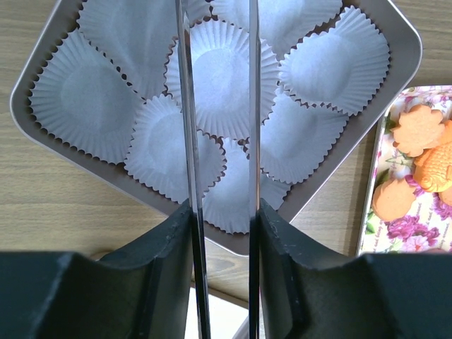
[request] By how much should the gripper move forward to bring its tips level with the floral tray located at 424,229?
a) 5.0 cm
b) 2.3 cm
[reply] a)
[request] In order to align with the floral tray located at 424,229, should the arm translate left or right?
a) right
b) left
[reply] a)
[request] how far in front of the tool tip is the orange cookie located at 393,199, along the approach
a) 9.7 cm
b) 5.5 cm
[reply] b)
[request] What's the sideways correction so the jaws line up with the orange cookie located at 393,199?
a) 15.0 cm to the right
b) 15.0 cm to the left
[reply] a)
